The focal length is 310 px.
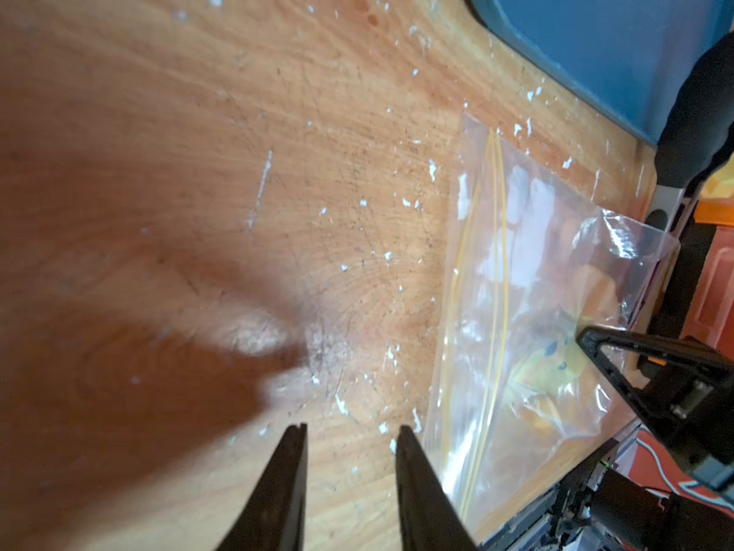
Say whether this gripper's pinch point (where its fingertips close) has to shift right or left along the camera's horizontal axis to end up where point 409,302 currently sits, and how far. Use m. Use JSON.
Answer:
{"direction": "right", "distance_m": 0.022}

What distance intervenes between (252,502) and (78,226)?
0.067 meters

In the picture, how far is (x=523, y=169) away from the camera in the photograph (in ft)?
0.536

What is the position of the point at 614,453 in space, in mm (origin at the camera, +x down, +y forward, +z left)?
(248, 484, -367)

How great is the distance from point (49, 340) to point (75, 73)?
2.06 inches

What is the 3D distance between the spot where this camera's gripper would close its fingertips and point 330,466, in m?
0.040

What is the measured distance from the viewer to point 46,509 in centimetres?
7.1

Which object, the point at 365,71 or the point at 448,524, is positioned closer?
the point at 448,524

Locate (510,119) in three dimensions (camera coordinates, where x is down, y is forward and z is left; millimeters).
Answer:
(-69, 148, -68)

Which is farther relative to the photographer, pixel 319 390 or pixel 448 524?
pixel 319 390

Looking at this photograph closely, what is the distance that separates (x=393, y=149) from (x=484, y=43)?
62 mm

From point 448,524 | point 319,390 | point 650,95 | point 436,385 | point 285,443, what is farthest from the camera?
point 650,95

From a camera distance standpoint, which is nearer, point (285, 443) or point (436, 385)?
point (285, 443)

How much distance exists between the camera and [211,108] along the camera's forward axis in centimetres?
7.3

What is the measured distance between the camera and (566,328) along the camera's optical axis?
0.842 ft

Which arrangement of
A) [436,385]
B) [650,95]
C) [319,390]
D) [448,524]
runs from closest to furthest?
[448,524], [319,390], [436,385], [650,95]

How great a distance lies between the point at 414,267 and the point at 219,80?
9.1 centimetres

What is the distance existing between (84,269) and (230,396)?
0.164 ft

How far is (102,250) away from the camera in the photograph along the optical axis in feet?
0.217

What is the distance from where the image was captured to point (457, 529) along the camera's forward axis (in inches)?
2.50

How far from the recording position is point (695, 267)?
0.434m

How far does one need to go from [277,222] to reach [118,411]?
0.061 m

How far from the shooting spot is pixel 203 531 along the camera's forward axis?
98 mm

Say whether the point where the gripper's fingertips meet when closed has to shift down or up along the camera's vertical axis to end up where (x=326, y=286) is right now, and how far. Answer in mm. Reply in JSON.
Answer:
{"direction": "up", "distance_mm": 44}

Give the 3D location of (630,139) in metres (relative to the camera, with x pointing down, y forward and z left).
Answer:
(-0.101, 0.251, -0.208)

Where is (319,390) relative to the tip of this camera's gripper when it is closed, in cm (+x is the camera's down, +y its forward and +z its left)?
(-0.8, 1.7, 1.3)

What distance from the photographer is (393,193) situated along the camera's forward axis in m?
0.115
